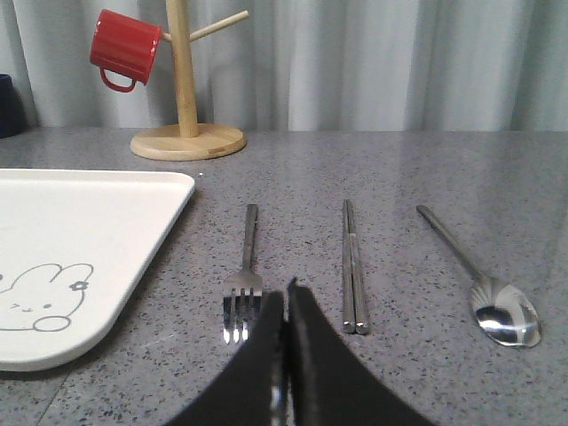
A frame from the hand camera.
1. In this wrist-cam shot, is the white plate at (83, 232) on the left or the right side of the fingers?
Left, judging by the image.
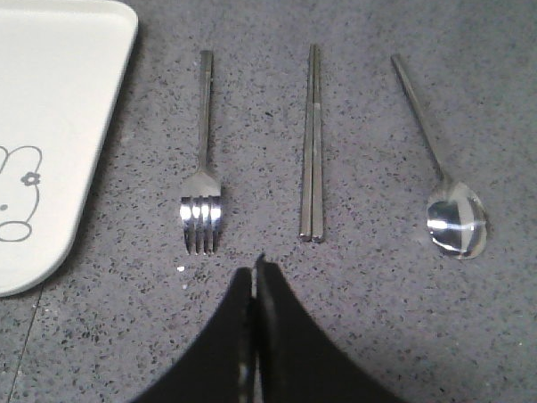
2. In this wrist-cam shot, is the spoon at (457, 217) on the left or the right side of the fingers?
Right, judging by the image.
